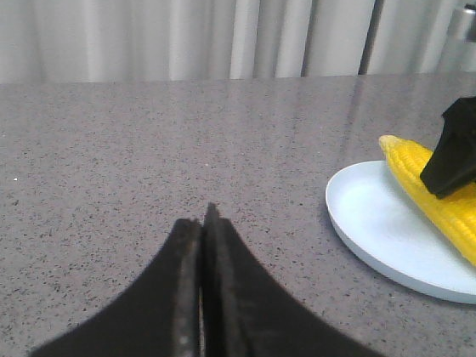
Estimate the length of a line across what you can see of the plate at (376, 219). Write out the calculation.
Real span ≈ 15.2 cm
Opposite edges: (338, 172), (449, 300)
Span in pixels = √((449 − 338)² + (300 − 172)²) = 169 px
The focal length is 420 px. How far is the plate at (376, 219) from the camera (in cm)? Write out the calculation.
Distance = focal length × real span / span in pixels = 420 × 15.2 / 169 = 37.8 cm
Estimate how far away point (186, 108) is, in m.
0.60
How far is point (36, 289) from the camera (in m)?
0.30
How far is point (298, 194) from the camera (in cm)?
42.1
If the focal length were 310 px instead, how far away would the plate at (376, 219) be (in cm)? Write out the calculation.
Distance = focal length × real span / span in pixels = 310 × 15.2 / 169 = 27.9 cm
